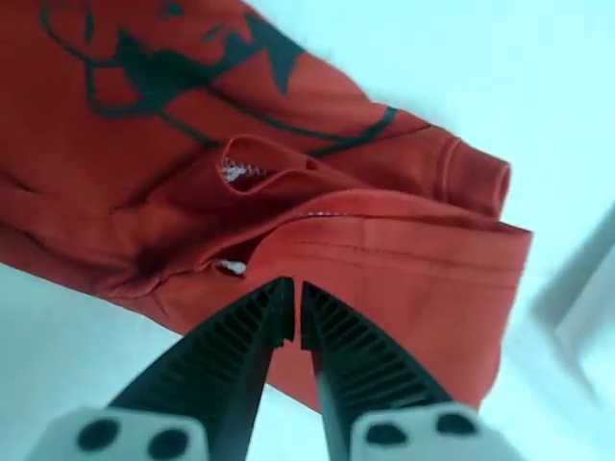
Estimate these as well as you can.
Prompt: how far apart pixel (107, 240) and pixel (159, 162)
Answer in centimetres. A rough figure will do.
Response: 3cm

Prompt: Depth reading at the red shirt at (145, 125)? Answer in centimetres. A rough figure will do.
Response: 16cm

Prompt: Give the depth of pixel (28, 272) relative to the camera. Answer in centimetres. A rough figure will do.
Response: 16cm

